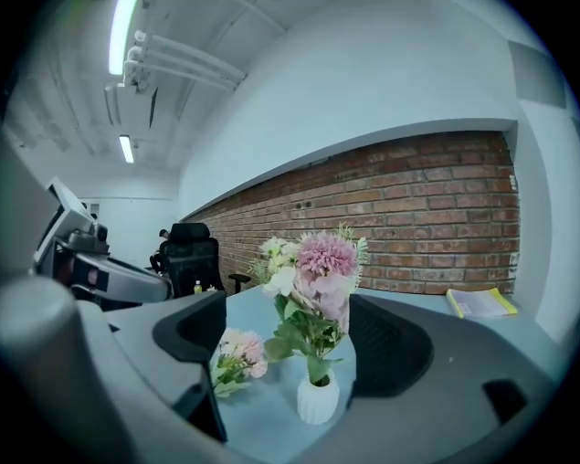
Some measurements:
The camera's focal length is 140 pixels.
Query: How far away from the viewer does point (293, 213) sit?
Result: 0.86 metres
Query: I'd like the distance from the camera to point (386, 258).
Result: 0.54 metres
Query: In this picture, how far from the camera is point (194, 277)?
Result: 1.02 metres
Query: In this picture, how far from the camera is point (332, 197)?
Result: 0.69 metres
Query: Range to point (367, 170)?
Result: 0.56 metres
